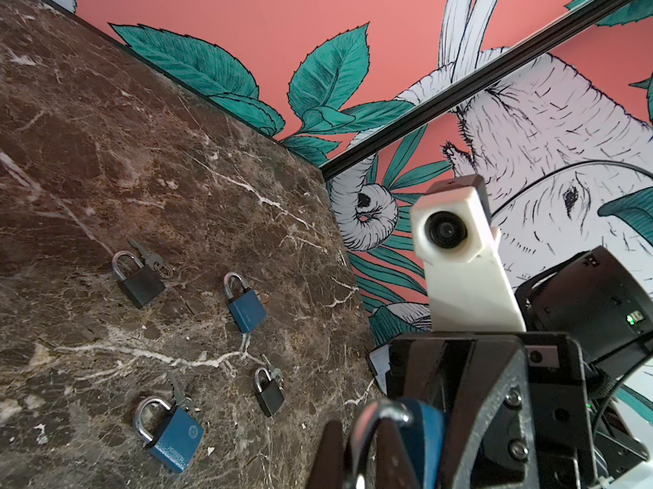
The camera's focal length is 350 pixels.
in the photo, does the blue padlock at <172, 445> have to go down or up to get to the dark padlock at <141, 286>? up
With respect to the key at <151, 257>, does the blue padlock at <172, 445> appear down or up in the frame? down
Keeping the camera still, which direction would the blue padlock at <172, 445> have to move to be centred left-to-right in the image? Answer left or right. right
